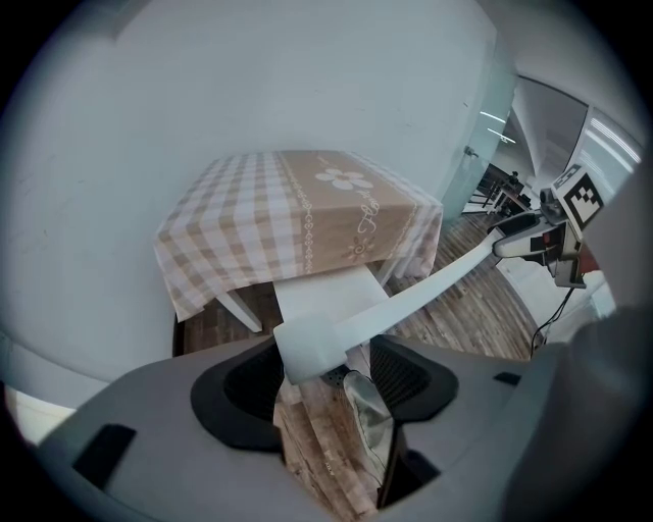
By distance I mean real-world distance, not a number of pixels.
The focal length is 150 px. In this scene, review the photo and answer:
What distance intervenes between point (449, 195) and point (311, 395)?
2069 mm

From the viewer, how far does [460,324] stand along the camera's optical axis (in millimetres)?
932

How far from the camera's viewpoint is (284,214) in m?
0.293

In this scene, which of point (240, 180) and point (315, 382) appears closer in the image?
point (240, 180)

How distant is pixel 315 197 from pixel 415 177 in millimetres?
1303

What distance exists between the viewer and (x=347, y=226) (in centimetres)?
37.0

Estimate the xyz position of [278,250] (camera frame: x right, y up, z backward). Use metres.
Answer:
(-0.119, 0.027, -0.354)

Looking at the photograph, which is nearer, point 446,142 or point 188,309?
point 188,309

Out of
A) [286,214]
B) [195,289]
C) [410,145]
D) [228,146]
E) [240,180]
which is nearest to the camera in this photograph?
[286,214]

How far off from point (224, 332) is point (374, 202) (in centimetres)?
100.4

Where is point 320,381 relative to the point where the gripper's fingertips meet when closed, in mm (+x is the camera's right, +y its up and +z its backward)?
(-46, -566, -563)

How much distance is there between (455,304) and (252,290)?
5.188 feet

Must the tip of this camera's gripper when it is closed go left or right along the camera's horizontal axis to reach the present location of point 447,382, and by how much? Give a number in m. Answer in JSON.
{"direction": "right", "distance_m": 0.034}

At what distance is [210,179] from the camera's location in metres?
0.383

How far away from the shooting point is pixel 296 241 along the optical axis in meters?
0.352

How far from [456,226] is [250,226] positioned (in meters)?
2.698

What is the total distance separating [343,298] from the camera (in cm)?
51.6

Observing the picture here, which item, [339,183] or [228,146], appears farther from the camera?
[228,146]

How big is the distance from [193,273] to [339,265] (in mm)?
404

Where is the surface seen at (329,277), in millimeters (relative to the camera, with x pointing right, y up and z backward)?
(3, -62, -583)

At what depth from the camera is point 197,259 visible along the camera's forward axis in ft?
0.951

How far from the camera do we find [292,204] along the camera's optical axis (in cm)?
30.7

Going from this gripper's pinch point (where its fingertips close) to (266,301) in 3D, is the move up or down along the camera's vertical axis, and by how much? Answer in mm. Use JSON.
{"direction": "down", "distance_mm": 201}

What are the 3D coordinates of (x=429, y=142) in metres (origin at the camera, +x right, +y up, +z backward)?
(0.816, 0.971, -0.930)

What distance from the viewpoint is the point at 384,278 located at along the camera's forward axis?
77.2 centimetres

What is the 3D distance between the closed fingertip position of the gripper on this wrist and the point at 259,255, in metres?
0.299

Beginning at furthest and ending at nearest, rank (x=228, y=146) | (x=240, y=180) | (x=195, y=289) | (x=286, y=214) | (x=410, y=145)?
(x=410, y=145)
(x=228, y=146)
(x=240, y=180)
(x=195, y=289)
(x=286, y=214)
